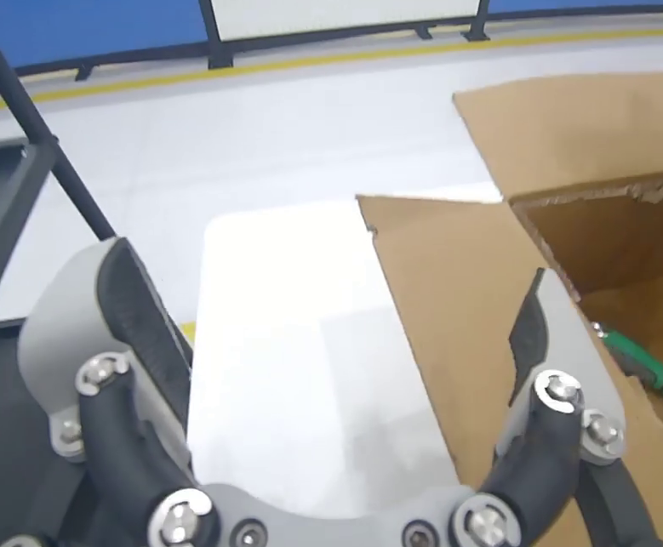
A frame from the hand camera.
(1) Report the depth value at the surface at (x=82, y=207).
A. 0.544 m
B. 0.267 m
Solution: A. 0.544 m
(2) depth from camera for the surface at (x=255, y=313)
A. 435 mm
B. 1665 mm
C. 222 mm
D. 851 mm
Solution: A. 435 mm
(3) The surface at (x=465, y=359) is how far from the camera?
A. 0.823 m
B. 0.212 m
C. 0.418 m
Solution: B. 0.212 m
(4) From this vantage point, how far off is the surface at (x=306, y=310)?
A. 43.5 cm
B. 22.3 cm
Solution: A. 43.5 cm
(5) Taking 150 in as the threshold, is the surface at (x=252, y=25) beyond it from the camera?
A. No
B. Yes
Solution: A. No
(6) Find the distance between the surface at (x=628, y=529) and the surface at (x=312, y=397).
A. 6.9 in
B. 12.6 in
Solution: B. 12.6 in
